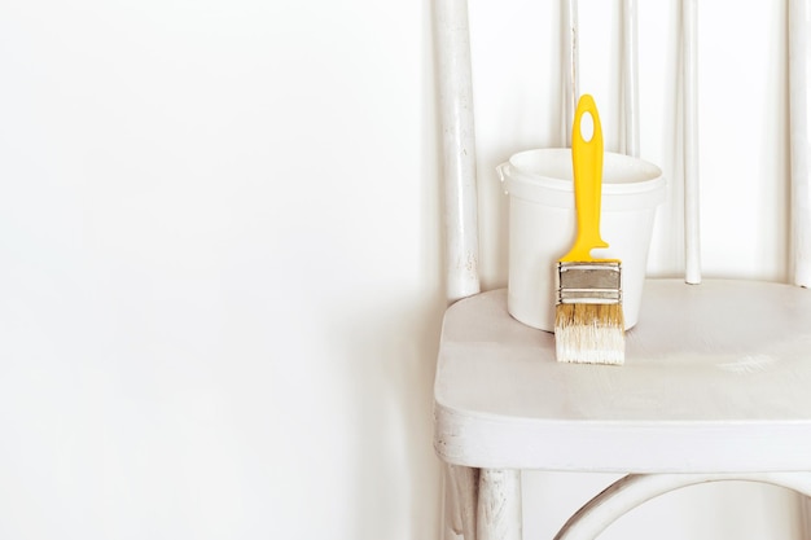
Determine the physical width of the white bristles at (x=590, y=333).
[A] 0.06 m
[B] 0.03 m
A
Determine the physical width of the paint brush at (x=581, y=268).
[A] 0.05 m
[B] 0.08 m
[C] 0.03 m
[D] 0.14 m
A
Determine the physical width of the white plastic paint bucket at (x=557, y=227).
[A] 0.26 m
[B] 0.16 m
B
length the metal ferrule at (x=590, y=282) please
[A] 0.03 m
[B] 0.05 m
B
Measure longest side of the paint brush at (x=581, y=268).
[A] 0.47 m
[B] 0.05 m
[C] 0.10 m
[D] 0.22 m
D
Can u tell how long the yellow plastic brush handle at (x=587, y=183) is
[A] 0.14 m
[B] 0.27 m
A
